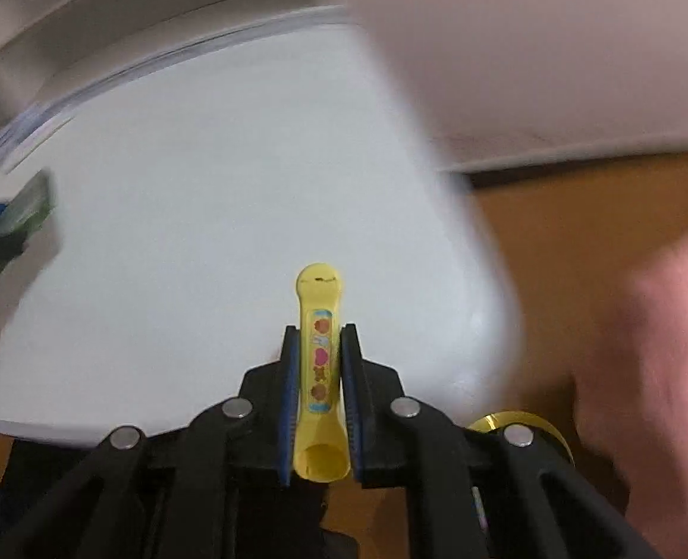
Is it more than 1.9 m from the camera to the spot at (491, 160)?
no

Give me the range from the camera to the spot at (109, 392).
About 16.3 cm from the camera.

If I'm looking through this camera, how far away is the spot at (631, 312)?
Estimated at 43.0 cm.

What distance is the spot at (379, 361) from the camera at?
It's 16.1 cm away.

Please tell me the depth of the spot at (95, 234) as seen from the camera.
Around 21.7 cm.

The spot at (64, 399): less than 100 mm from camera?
no

